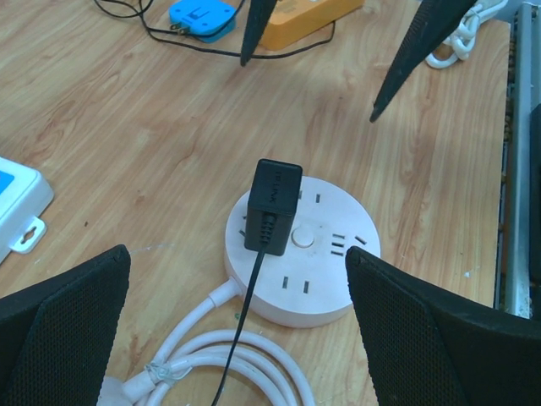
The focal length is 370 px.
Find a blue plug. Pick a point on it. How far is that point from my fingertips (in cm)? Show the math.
Where the fingertips would meet: at (235, 252), depth ≈ 14.9 cm
Blue plug: at (199, 17), depth ≈ 39.4 cm
Forward = object depth - fingertip depth = 39.4 - 14.9 = 24.5 cm
Right of the fingertips ≈ -4.0 cm
Down from the fingertips ≈ -22.4 cm
Straight-line distance = √(forward² + right² + down²) = √(24.5² + (-4.0)² + (-22.4)²) = 33.4 cm
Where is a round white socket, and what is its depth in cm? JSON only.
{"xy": [301, 295], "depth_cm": 21.5}
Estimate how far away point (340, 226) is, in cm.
24.2
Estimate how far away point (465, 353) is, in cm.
6.9
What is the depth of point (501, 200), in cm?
30.2
